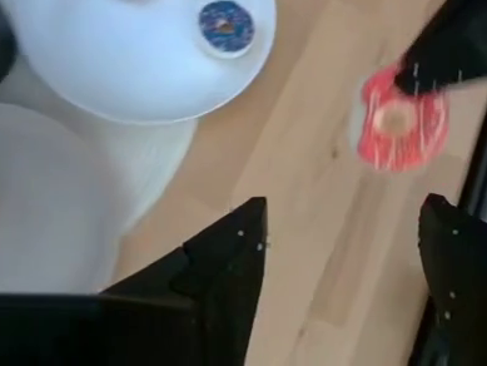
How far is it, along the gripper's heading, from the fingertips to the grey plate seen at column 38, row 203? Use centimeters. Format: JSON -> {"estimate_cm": 15.8}
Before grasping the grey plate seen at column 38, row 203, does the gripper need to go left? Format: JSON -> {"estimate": true}
